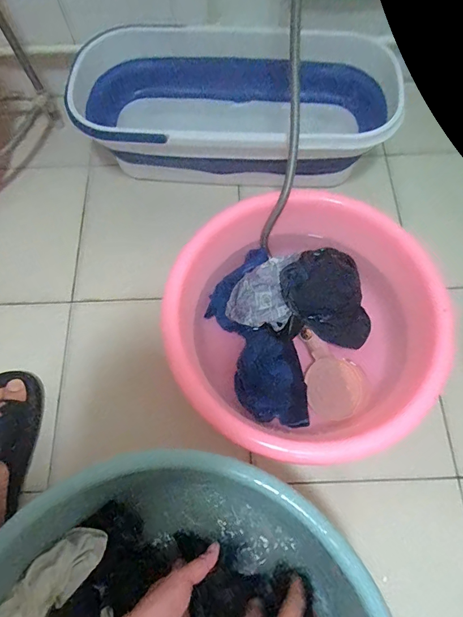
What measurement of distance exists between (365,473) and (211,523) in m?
0.232

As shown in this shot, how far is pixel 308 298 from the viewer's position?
0.599 metres

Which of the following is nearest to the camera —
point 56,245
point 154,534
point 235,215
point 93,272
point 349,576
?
point 349,576

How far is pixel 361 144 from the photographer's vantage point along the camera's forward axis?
0.586 m

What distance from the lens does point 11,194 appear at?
771mm

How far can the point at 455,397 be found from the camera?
61.5 cm

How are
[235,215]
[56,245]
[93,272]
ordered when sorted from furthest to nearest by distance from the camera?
[93,272]
[56,245]
[235,215]

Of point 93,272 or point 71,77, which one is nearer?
point 71,77

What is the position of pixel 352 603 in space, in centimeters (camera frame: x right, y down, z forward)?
(14.0, 34.1, 45.3)

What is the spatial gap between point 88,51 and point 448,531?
2.980 ft

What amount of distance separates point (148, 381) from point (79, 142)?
49.0 cm

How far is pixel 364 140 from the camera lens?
584mm

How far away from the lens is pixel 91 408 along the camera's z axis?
0.645 m

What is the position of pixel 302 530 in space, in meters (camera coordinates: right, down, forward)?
(0.089, 0.279, 0.492)

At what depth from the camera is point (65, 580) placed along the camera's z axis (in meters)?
0.436

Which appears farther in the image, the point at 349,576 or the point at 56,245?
the point at 56,245

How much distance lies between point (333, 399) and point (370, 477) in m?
0.135

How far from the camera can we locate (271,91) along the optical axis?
704mm

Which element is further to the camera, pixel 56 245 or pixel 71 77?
pixel 56 245

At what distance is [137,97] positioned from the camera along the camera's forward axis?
741mm

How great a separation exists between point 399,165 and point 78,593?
86.8 cm

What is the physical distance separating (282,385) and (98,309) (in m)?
0.339

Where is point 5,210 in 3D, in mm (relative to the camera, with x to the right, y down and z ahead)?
(-448, -195, 776)
